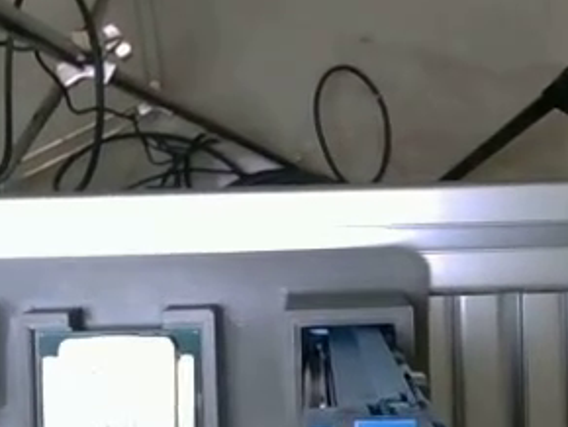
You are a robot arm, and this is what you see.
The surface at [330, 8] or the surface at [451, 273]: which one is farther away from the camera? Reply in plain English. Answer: The surface at [330, 8] is the farther one.
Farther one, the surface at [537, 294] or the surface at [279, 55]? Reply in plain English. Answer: The surface at [279, 55] is the more distant one.
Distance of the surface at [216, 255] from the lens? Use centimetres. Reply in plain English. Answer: 26.4 cm.
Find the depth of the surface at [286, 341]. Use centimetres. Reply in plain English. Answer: I'd say 26.2 cm.
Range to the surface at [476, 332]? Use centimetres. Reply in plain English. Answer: 26.6 cm or so.
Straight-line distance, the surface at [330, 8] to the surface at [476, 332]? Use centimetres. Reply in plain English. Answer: I get 88.0 cm.
